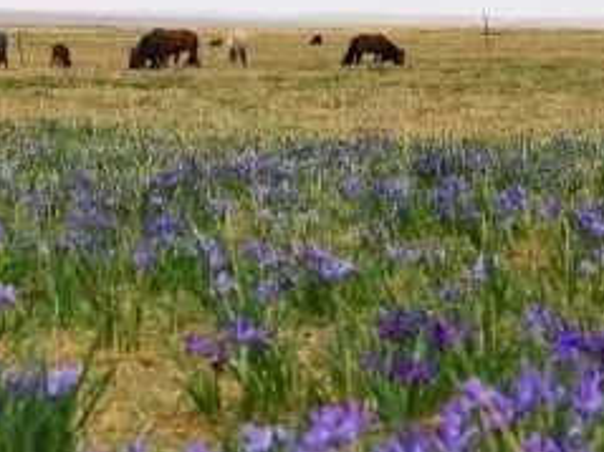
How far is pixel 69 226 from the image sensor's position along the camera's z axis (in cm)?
728

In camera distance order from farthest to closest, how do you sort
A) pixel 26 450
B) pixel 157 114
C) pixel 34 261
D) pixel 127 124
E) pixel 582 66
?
pixel 582 66
pixel 157 114
pixel 127 124
pixel 34 261
pixel 26 450

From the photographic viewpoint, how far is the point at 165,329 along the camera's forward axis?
555cm

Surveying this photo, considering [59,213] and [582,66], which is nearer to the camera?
[59,213]

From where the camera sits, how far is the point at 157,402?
444cm

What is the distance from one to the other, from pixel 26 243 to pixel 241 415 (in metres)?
2.76

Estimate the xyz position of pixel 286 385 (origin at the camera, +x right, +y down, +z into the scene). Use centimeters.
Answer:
(-5, 47, 404)

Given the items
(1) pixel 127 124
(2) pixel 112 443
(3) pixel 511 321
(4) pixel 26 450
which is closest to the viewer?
(4) pixel 26 450

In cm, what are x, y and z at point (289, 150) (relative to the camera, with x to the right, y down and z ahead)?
(-12, -74, 1333)

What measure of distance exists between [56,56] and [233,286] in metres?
49.8

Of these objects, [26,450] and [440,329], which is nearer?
[26,450]

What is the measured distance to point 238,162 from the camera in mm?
11062

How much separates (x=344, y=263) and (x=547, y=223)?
83.9 inches

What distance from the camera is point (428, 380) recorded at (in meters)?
3.82

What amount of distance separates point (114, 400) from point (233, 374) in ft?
1.31

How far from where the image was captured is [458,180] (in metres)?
9.34

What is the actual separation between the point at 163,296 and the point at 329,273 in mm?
912

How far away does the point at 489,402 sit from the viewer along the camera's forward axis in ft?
9.20

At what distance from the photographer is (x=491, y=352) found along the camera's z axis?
4105mm

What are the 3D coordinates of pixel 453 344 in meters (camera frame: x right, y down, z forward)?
(0.45, 0.35, 4.11)

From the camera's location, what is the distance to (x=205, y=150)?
13308 mm

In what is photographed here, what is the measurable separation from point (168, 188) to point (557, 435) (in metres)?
6.58

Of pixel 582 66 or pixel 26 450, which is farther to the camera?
pixel 582 66
